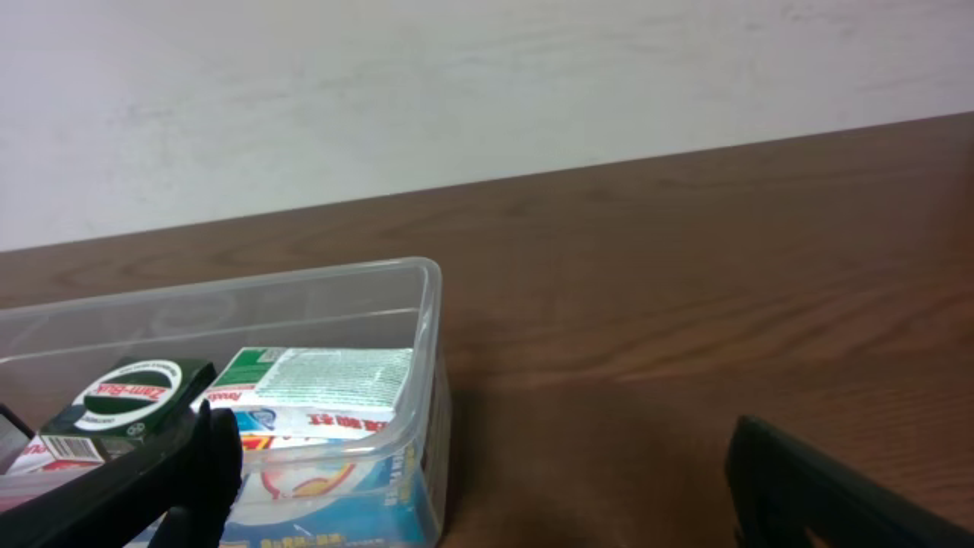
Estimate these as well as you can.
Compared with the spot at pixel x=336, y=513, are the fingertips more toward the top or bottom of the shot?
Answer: Top.
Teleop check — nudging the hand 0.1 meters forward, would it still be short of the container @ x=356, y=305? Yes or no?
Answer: Yes.
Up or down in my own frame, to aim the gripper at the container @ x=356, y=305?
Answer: Down.
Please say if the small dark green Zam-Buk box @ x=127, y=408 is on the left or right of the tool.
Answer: Left.
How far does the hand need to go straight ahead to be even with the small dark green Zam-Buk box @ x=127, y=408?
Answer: Approximately 0.144 meters.
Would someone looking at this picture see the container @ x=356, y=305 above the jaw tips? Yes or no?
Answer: Yes.
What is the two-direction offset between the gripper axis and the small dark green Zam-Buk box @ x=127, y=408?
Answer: 0.200 meters to the left; 0.113 meters down.
